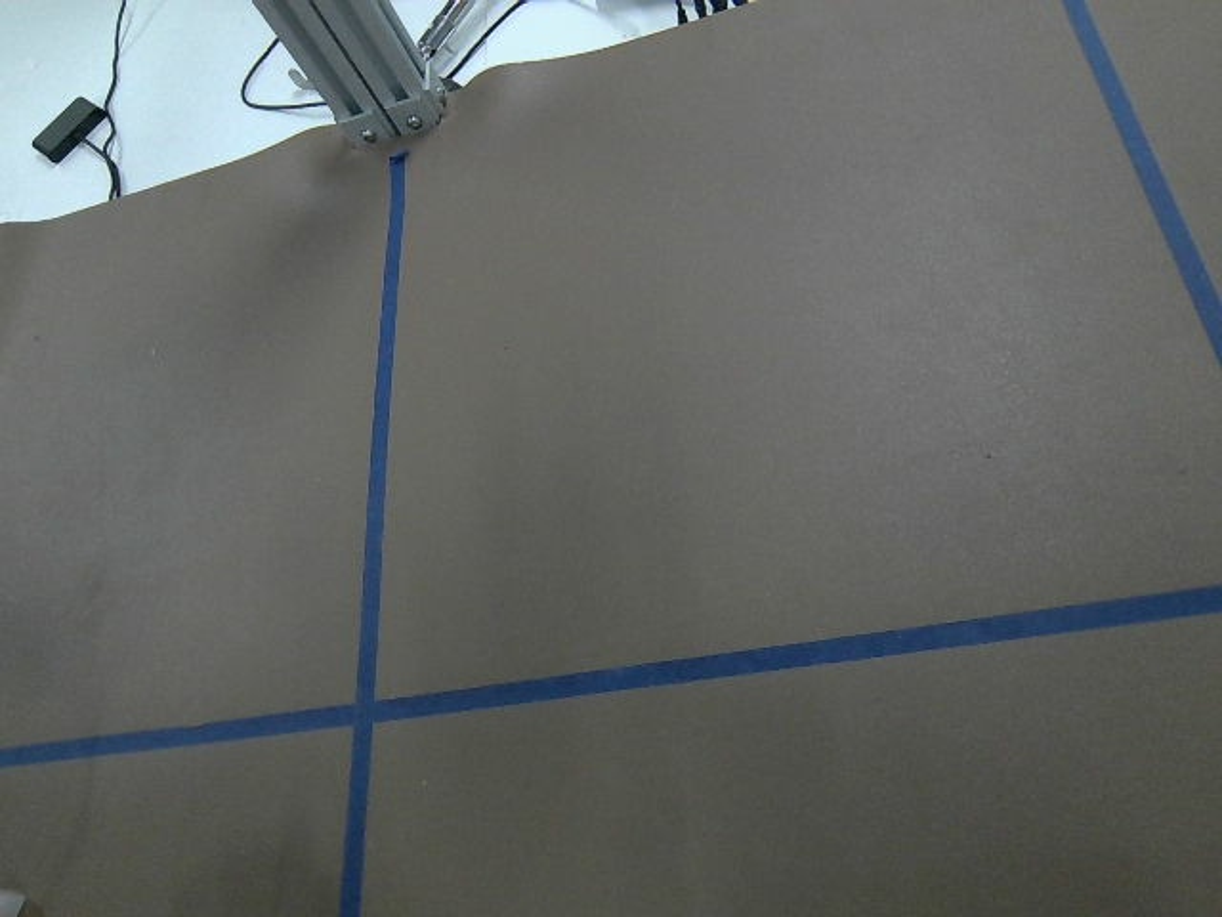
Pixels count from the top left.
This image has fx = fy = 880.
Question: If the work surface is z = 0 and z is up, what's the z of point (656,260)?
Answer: 0 mm

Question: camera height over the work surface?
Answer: 370 mm

